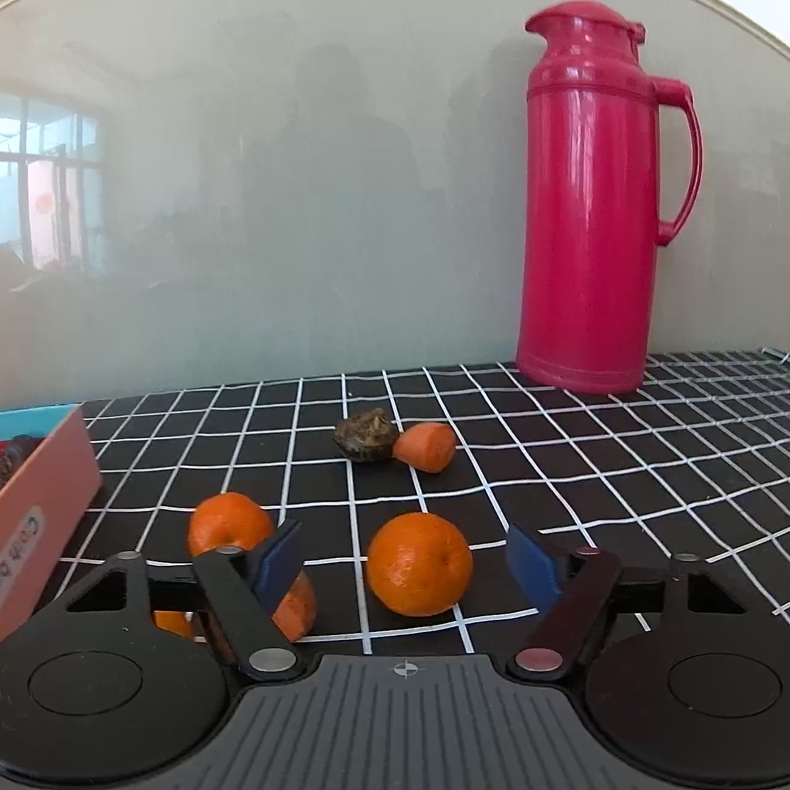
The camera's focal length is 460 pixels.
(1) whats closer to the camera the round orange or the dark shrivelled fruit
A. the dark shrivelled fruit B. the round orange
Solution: B
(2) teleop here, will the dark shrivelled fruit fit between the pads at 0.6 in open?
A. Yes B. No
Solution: B
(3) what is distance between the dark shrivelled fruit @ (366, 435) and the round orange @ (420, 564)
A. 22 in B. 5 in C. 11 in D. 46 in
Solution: B
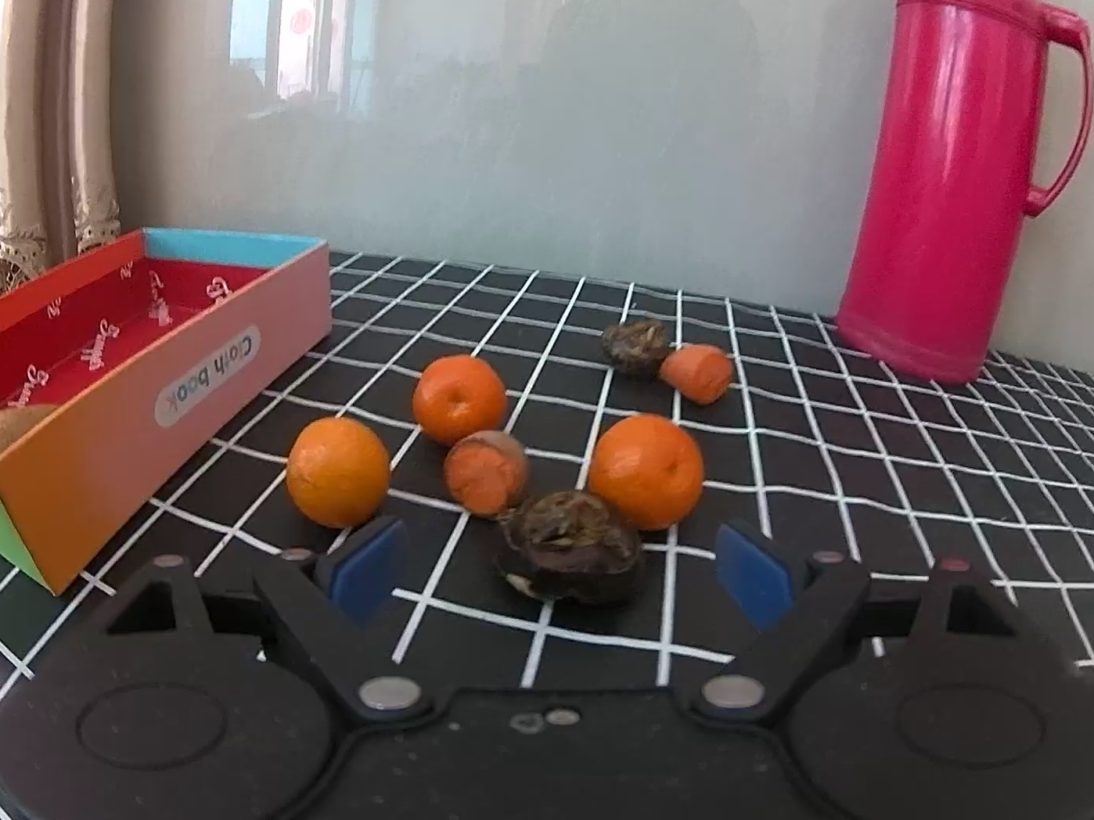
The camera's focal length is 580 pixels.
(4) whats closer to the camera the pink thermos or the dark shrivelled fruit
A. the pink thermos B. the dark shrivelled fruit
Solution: B
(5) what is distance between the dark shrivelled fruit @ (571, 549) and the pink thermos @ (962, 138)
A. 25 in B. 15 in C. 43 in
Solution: B
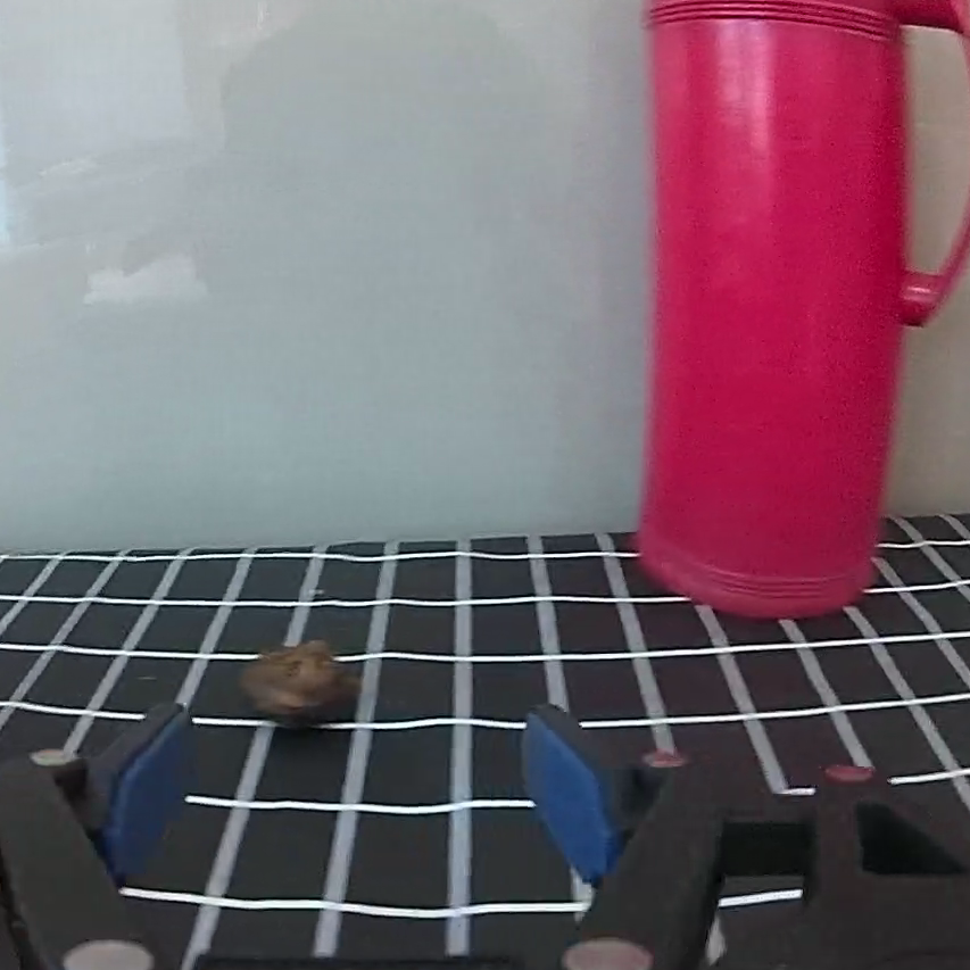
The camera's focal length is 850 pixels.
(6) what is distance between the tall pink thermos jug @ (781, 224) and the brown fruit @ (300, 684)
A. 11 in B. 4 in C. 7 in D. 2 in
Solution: A
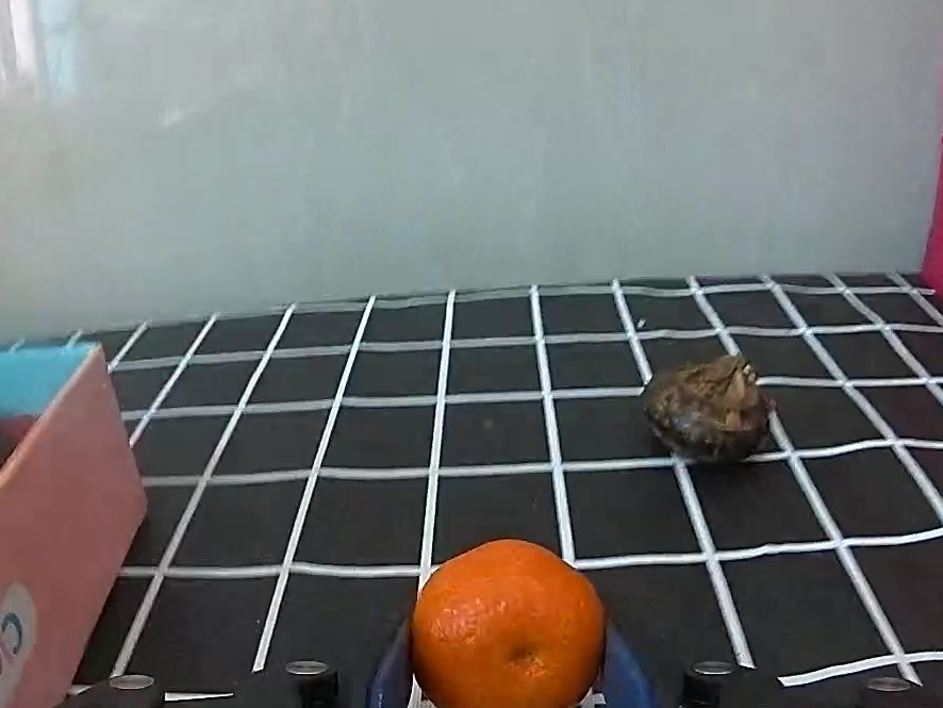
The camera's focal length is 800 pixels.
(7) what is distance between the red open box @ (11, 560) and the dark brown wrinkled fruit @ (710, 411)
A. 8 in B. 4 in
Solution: A
